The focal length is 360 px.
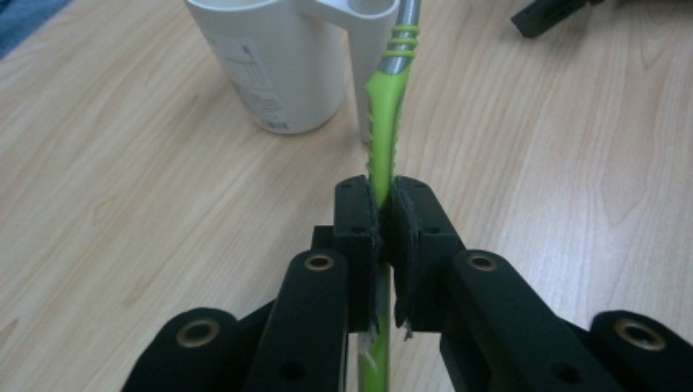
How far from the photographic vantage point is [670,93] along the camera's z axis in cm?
22.9

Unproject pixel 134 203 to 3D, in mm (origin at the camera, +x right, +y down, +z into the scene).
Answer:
(-135, 4, 225)

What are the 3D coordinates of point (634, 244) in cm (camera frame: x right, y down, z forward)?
(15.5, 2.6, 18.9)

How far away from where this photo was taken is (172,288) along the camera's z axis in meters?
0.20

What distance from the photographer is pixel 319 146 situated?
9.16 inches

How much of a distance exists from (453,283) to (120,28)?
1.179ft

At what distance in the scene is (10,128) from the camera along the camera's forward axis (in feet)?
0.87

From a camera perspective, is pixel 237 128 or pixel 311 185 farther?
pixel 237 128

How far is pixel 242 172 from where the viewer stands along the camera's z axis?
22.9cm

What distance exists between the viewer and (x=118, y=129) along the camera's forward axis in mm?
254

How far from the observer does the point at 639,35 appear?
25.3 cm

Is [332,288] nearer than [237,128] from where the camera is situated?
Yes

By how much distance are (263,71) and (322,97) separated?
0.04 meters

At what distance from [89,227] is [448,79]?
25.6cm

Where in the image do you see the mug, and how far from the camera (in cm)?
(273,61), 17.7 cm

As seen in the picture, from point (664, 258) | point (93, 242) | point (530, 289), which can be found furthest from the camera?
point (93, 242)

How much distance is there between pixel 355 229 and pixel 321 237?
0.039ft

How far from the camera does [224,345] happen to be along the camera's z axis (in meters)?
0.06
